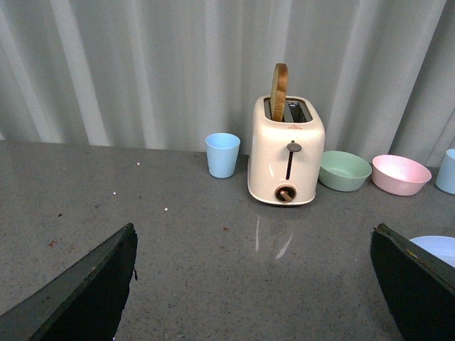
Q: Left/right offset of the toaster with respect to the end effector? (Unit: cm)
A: 9.3 cm to the right
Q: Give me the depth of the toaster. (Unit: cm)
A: 49.3 cm
